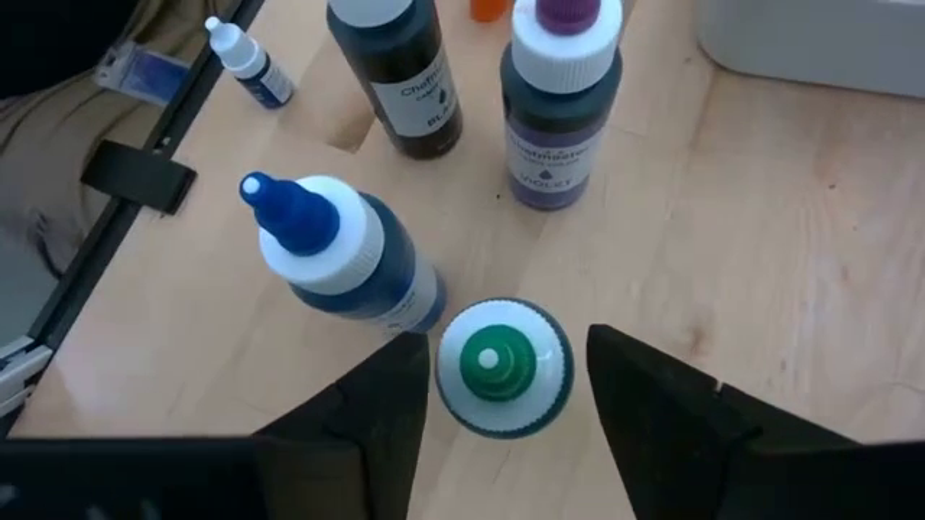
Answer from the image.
**In the camera's frame, what displacement brings the black-tipped bottle @ (x=383, y=29) to where the blue-tipped bottle @ (x=344, y=257) is? Give left/right, up/down and forward/back.**
Left by 0.4 centimetres, then down by 6.8 centimetres, then back by 3.1 centimetres.

**To bring the blue-tipped bottle @ (x=344, y=257) to the purple-tipped bottle @ (x=560, y=59), is the motion to the right or to the left in the image?**
Right.

**Moving the blue-tipped bottle @ (x=344, y=257) toward the purple-tipped bottle @ (x=560, y=59): up or down, as seen in the picture?**
Up.

